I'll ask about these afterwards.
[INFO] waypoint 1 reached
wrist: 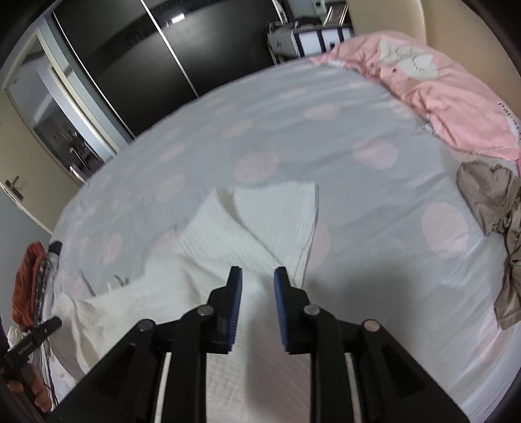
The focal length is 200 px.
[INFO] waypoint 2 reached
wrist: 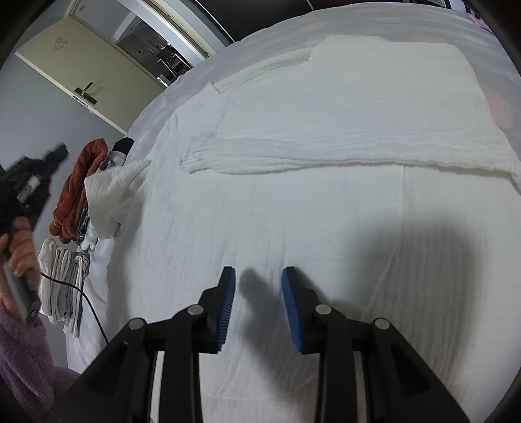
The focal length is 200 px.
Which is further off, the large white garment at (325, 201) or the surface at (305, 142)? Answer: The surface at (305, 142).
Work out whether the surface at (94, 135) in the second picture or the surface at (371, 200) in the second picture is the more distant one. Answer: The surface at (94, 135) in the second picture.
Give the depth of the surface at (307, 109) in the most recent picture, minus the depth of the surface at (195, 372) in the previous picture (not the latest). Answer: 0.119 m.
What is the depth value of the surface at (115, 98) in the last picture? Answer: 1.088 m.
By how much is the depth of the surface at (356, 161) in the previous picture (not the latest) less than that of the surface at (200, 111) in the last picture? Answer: 0.041 m.
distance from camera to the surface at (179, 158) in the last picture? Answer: 0.255 m.
